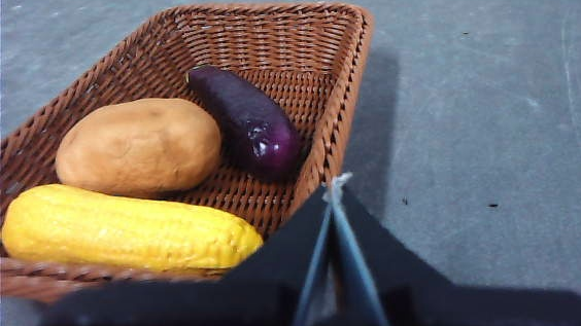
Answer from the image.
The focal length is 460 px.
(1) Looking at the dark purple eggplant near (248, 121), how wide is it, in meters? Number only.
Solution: 0.037
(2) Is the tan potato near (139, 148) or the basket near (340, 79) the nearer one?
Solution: tan potato
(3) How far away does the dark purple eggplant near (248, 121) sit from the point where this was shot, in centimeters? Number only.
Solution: 28.0
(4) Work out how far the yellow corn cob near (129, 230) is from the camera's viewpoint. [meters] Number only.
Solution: 0.217
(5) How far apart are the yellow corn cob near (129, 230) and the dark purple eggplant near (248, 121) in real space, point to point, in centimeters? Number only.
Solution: 9.0
